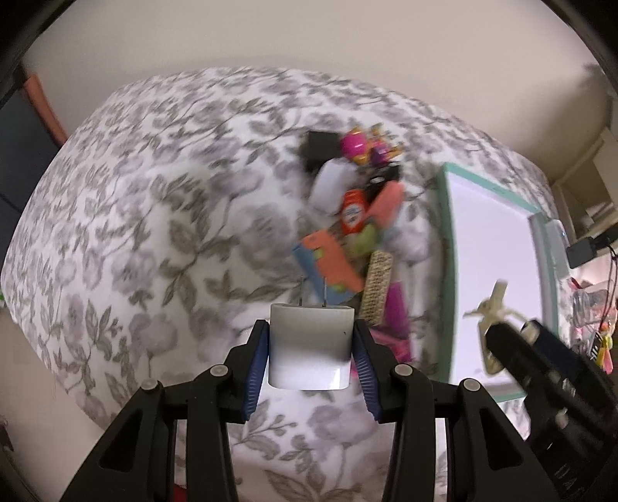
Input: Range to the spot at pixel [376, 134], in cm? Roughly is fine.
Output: That's 28 cm.
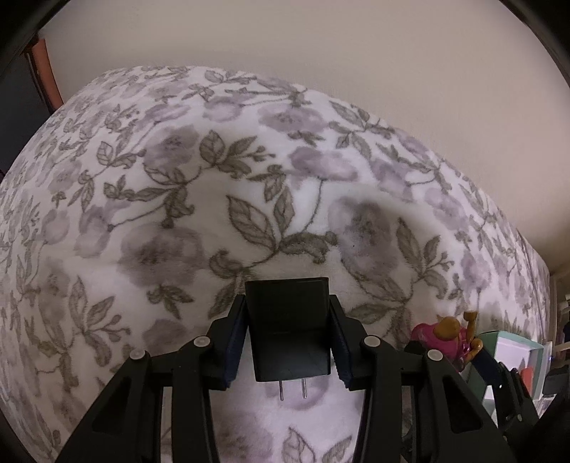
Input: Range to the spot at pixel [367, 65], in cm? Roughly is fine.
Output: That's 21 cm.
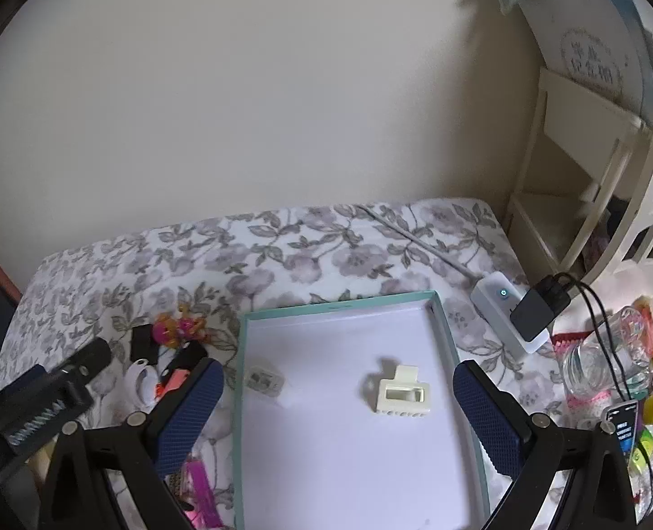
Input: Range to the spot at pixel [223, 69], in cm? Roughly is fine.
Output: That's 33 cm.
